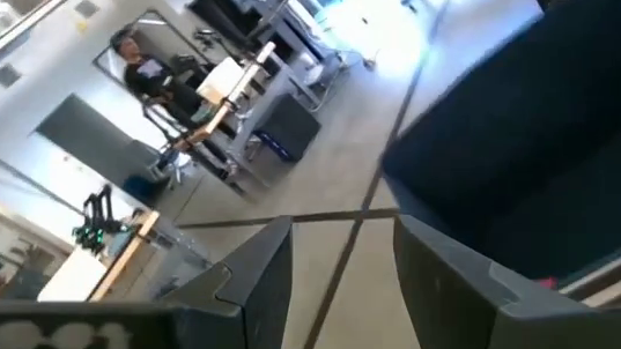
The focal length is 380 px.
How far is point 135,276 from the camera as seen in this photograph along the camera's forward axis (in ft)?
9.61

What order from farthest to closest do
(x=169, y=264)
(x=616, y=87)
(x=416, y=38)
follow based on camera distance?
(x=416, y=38) > (x=169, y=264) > (x=616, y=87)

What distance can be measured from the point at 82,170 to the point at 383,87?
3.35 m

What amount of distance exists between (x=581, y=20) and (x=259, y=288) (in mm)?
586

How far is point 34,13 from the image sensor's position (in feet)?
11.33

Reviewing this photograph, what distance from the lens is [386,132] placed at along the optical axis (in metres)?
2.95

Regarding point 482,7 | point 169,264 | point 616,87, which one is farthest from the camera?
point 482,7

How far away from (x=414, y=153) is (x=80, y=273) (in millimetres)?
2634

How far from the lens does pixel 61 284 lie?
2.40 m

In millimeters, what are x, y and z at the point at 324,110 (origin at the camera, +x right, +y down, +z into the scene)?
(157, -719, 4181)

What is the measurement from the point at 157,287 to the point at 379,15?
13.066ft

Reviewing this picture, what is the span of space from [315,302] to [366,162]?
1136 mm

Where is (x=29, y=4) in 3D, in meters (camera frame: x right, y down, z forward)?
(-2.699, -1.640, 3.537)

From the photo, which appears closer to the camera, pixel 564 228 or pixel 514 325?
pixel 514 325

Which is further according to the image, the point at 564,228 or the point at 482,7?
the point at 482,7

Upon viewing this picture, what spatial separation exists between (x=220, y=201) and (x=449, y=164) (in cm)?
411.0

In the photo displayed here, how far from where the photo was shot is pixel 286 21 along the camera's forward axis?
4.44 m

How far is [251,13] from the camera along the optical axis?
425.7 centimetres

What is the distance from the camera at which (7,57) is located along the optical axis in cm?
363.6

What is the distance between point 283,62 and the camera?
4.49m

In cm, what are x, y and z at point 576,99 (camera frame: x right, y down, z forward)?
(37.3, -10.5, 51.6)

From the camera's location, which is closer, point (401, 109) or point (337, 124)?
point (401, 109)

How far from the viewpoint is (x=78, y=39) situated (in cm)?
382.0
